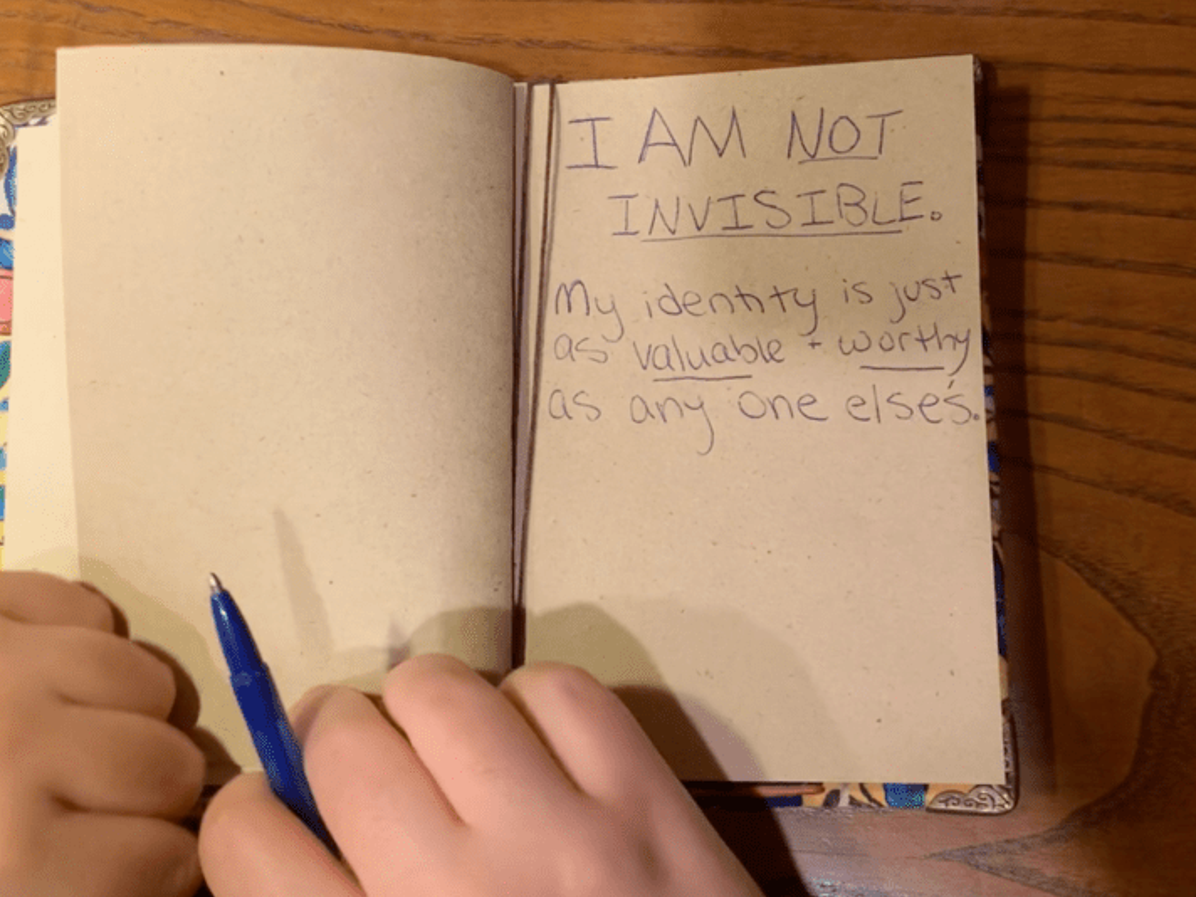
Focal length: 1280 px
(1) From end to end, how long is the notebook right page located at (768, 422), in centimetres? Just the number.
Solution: 15.4
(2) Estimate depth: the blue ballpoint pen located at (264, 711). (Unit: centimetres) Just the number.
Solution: 24.4
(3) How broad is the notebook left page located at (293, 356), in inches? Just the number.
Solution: 3.7
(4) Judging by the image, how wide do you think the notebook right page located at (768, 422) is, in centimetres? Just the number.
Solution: 9.8
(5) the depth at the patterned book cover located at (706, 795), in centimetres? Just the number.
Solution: 27.2
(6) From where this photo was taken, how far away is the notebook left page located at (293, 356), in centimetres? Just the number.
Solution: 27.0
